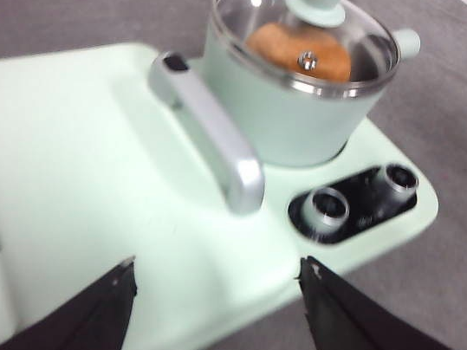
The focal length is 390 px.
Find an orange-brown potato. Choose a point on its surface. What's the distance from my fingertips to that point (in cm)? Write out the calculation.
Where the fingertips would meet: pixel (221, 270), depth ≈ 12.3 cm
Orange-brown potato: pixel (298, 52), depth ≈ 31.0 cm
Forward = object depth - fingertip depth = 31.0 - 12.3 = 18.7 cm
Right of the fingertips ≈ 6.2 cm
Down from the fingertips ≈ -12.7 cm
Straight-line distance = √(forward² + right² + down²) = √(18.7² + 6.2² + (-12.7)²) = 23.4 cm
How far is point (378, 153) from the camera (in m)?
0.379
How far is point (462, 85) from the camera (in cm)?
60.5
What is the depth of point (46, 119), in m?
0.281
